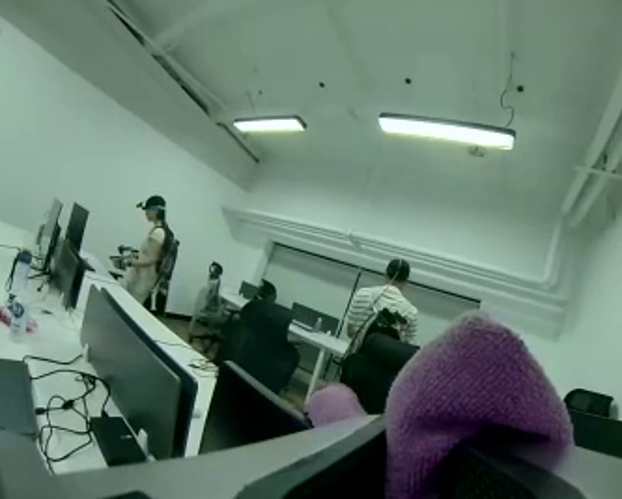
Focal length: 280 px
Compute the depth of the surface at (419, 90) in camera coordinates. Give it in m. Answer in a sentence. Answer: The camera sees the surface at (419, 90) at a depth of 2.565 m.
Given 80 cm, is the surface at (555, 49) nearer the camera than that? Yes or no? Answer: no
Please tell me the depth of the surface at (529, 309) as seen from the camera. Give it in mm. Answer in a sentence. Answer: The camera is separated from the surface at (529, 309) by 2551 mm.
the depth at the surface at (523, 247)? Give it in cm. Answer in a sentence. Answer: From where the picture was taken, the surface at (523, 247) is about 265.8 cm away.
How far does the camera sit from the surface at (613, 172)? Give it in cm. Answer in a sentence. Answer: Along the camera's viewing axis, the surface at (613, 172) is 129.9 cm out.
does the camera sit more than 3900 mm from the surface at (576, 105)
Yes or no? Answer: no
